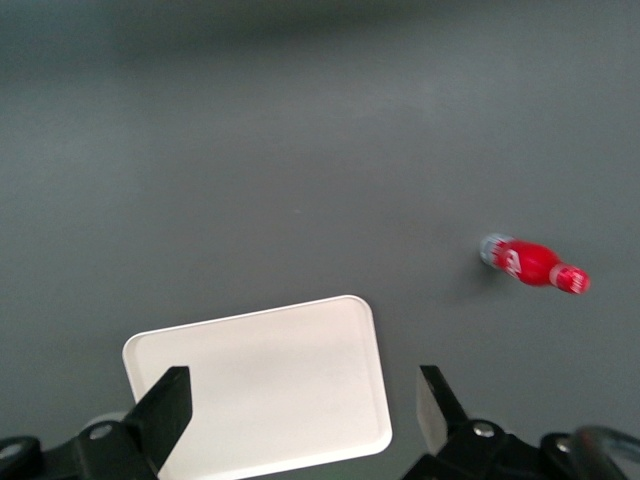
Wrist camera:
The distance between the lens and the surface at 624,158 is 0.564 meters.
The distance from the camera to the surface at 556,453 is 0.085 meters.
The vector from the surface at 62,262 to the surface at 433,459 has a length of 0.637 meters.
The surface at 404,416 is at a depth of 0.609 meters.
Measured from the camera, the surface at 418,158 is 0.559 meters away.
